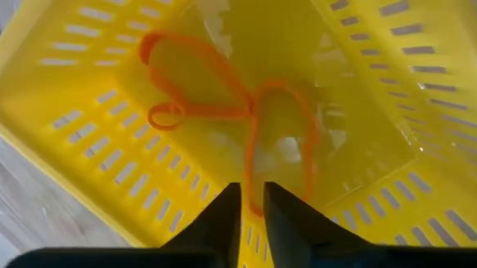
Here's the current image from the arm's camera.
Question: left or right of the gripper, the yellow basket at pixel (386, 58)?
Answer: right

